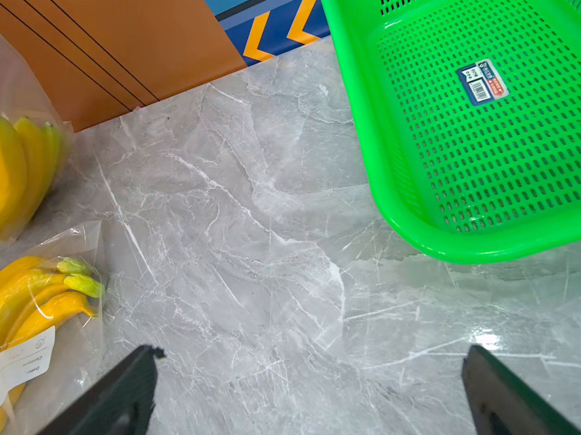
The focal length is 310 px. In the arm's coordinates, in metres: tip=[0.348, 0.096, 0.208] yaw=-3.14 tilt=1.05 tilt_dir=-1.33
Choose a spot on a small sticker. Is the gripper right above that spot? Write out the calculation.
Small sticker: pixel (483, 81)
Spot straight below the gripper: (404, 377)
Error right in the image ≈ 0.120 m
Error up in the image ≈ 0.257 m
Image right, in the arm's axes = (cos(yaw), sin(yaw)) = (cos(-3.14), sin(-3.14)) = (-1.000, -0.002)
Image up, in the arm's axes = (-sin(yaw), cos(yaw)) = (0.002, -1.000)
Move = error right × image right + error up × image up = 0.120 × (-1.000, -0.002) + 0.257 × (0.002, -1.000) = (-0.119, -0.257) m
Target = tip + move = (0.348, 0.096) + (-0.119, -0.257) = (0.229, -0.161) m
Distance to move = √((-0.119)² + (-0.257)²) = 0.283 m
Lined up (within 0.02 m)? 0.283 ≥ 0.02, so no
